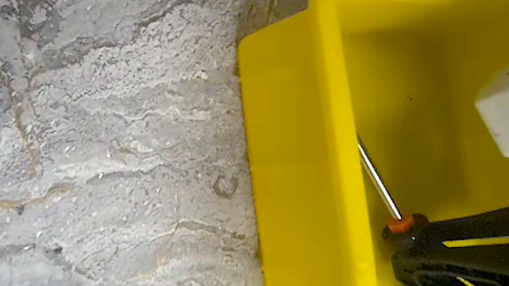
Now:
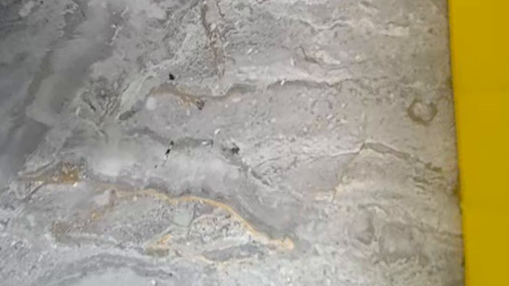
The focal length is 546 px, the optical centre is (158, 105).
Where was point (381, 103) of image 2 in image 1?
[190, 183]
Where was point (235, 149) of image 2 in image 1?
[58, 249]
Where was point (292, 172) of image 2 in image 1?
[115, 262]
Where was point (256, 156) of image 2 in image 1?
[80, 253]
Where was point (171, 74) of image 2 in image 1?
out of view
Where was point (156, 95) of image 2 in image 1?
out of view
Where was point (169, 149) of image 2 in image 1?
out of view
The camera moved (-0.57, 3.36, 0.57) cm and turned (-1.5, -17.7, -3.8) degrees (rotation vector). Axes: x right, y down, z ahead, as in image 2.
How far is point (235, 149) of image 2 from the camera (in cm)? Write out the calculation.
Match in image 1: (58, 249)
Lens distortion: small, but non-square pixels can throw off triangulation
Depth ≈ 23.2 cm
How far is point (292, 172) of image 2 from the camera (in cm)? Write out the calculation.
Match in image 1: (115, 262)
Lens distortion: small, but non-square pixels can throw off triangulation
Depth ≈ 23.5 cm
